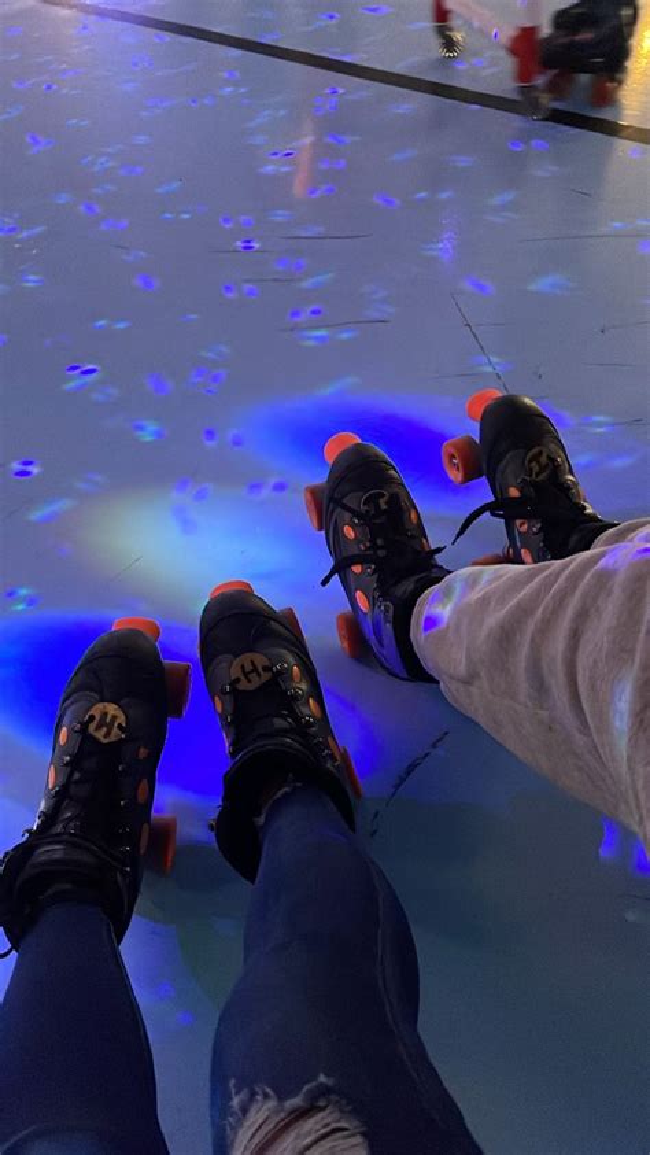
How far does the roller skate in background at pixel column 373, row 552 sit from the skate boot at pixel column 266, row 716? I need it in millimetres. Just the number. 206
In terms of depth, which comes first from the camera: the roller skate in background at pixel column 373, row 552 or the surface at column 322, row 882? surface at column 322, row 882
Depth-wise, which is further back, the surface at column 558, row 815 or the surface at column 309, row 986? surface at column 558, row 815
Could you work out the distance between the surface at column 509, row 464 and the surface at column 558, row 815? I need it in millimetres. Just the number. 363
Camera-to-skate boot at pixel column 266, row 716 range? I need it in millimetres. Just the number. 1048
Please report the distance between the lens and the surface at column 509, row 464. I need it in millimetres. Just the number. 1198
